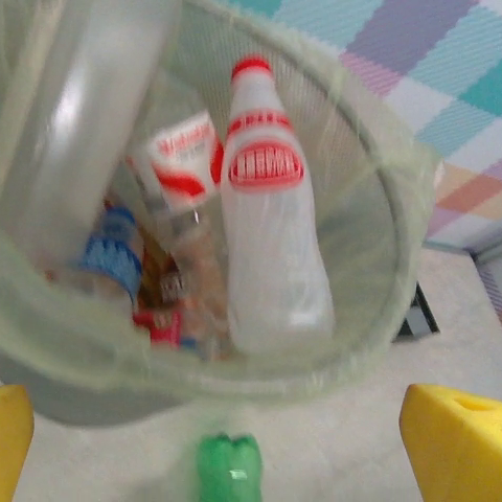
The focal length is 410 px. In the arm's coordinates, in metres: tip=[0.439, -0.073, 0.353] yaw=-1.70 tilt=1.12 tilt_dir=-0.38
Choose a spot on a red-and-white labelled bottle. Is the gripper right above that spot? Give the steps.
Red-and-white labelled bottle: at (187, 162)
Where the gripper would land: (38, 500)
Gap right in the picture ≈ 0.024 m
Gap up in the picture ≈ 0.172 m
Picture right, in the arm's axes = (cos(yaw), sin(yaw)) = (cos(-1.70), sin(-1.70)) = (-0.129, -0.992)
Picture up, in the arm's axes = (-sin(yaw), cos(yaw)) = (0.992, -0.129)
Move = gap right × picture right + gap up × picture up = 0.024 × (-0.129, -0.992) + 0.172 × (0.992, -0.129) = (0.168, -0.046) m
New position = tip + move = (0.439, -0.073) + (0.168, -0.046) = (0.607, -0.119) m
Distance to move = √(0.168² + (-0.046)²) = 0.174 m
Lined up (within 0.02 m)? 0.174 ≥ 0.02, so no
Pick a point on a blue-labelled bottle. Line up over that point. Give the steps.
Blue-labelled bottle: at (114, 261)
Where the gripper would land: (38, 500)
Gap right in the picture ≈ -0.002 m
Gap up in the picture ≈ 0.122 m
Picture right, in the arm's axes = (cos(yaw), sin(yaw)) = (cos(-1.70), sin(-1.70)) = (-0.129, -0.992)
Picture up, in the arm's axes = (-sin(yaw), cos(yaw)) = (0.992, -0.129)
Move = gap right × picture right + gap up × picture up = -0.002 × (-0.129, -0.992) + 0.122 × (0.992, -0.129) = (0.121, -0.014) m
New position = tip + move = (0.439, -0.073) + (0.121, -0.014) = (0.560, -0.087) m
Distance to move = √(0.121² + (-0.014)²) = 0.122 m
Lined up before the move (within 0.02 m)? 0.122 ≥ 0.02, so no
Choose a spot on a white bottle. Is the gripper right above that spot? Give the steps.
White bottle: at (274, 241)
Where the gripper would land: (38, 500)
Gap right in the picture ≈ 0.062 m
Gap up in the picture ≈ 0.102 m
Picture right, in the arm's axes = (cos(yaw), sin(yaw)) = (cos(-1.70), sin(-1.70)) = (-0.129, -0.992)
Picture up, in the arm's axes = (-sin(yaw), cos(yaw)) = (0.992, -0.129)
Move = gap right × picture right + gap up × picture up = 0.062 × (-0.129, -0.992) + 0.102 × (0.992, -0.129) = (0.093, -0.075) m
New position = tip + move = (0.439, -0.073) + (0.093, -0.075) = (0.532, -0.148) m
Distance to move = √(0.093² + (-0.075)²) = 0.119 m
Lined up (within 0.02 m)? 0.119 ≥ 0.02, so no
